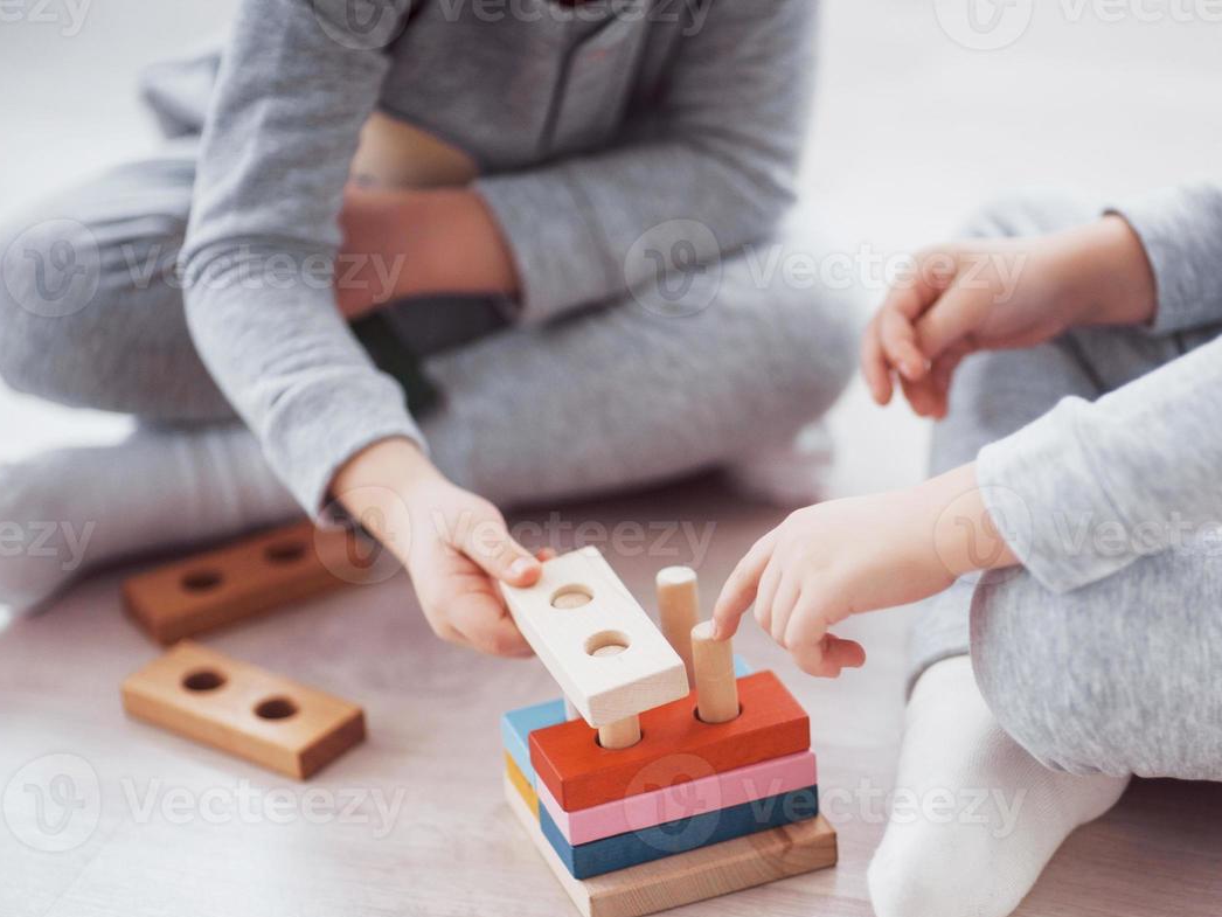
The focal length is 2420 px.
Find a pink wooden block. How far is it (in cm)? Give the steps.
Position in the image: (682, 799)
Opposite edges: (555, 822), (817, 768)
Apparent span = sqrt((817 - 555)^2 + (822 - 768)^2) = 268 px
Physical span: about 10.4 cm
Distance = focal length * physical span / apparent span = 2420 * 10.4 / 268 = 93.9 cm
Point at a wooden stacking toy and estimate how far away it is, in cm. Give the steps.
Position in the image: (653, 751)
Opposite edges: (543, 565), (742, 888)
Apparent span = sqrt((742 - 543)^2 + (888 - 565)^2) = 379 px
Physical span: about 14.8 cm
Distance = focal length * physical span / apparent span = 2420 * 14.8 / 379 = 94.5 cm
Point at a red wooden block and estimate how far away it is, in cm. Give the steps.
Position in the image: (671, 748)
Opposite edges: (540, 775), (804, 716)
Apparent span = sqrt((804 - 540)^2 + (775 - 716)^2) = 271 px
Physical span: about 10.5 cm
Distance = focal length * physical span / apparent span = 2420 * 10.5 / 271 = 93.8 cm
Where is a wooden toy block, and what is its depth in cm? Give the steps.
Position in the image: (681, 869)
Opposite edges: (550, 866), (835, 862)
Apparent span = sqrt((835 - 550)^2 + (866 - 862)^2) = 285 px
Physical span: about 11.2 cm
Distance = focal length * physical span / apparent span = 2420 * 11.2 / 285 = 95.1 cm
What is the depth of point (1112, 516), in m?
0.85
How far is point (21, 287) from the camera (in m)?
1.16
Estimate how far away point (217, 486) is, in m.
1.20
